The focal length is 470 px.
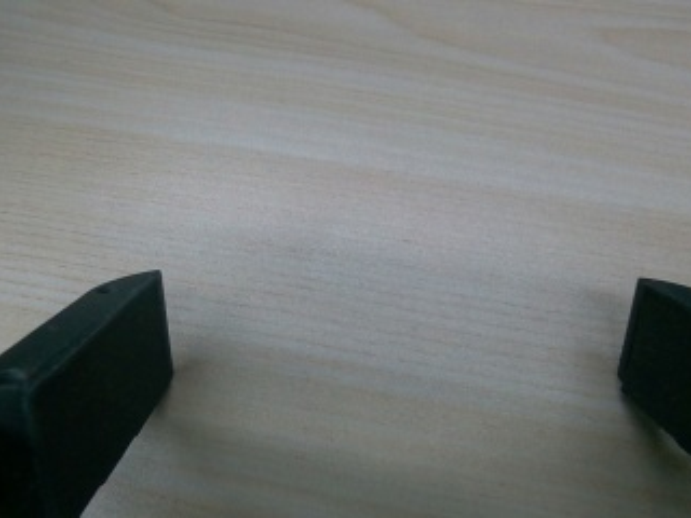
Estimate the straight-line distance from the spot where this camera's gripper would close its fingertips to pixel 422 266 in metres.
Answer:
0.042

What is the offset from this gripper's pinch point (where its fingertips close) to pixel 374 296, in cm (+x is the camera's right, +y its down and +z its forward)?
(-0.1, 0.5, 3.3)

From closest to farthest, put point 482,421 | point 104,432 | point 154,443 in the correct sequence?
point 104,432
point 154,443
point 482,421

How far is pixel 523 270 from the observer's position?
5.93 inches

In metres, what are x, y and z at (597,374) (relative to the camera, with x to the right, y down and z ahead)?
(0.073, 0.033, 0.135)

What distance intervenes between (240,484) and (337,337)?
0.047 meters

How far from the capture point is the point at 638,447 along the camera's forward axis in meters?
0.125

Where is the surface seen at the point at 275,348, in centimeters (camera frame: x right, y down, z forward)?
(-2.0, 2.6, 13.7)

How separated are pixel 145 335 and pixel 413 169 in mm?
114

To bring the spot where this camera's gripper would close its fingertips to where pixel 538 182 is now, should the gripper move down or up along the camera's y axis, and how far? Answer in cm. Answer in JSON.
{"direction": "up", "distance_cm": 3.4}

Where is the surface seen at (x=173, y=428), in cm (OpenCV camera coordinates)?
(-3.8, 3.8, 10.5)

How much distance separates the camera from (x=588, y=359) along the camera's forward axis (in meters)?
0.137

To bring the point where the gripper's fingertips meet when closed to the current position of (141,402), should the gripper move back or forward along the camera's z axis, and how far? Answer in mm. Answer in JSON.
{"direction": "back", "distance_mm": 27}

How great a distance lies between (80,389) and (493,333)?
0.110 metres

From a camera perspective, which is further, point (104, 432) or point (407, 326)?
point (407, 326)

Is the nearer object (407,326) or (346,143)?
(407,326)

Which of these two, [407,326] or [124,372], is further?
[407,326]

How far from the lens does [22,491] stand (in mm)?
60

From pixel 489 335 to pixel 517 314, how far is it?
12 millimetres

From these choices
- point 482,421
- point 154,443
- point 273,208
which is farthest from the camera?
point 273,208

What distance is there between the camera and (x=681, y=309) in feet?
0.277

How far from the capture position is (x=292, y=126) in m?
0.179

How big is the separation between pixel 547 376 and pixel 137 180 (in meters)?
0.149

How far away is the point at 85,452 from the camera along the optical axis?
70mm

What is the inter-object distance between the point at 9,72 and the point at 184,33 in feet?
0.237

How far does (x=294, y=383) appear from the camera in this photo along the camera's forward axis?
0.133 meters

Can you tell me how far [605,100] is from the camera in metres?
0.188
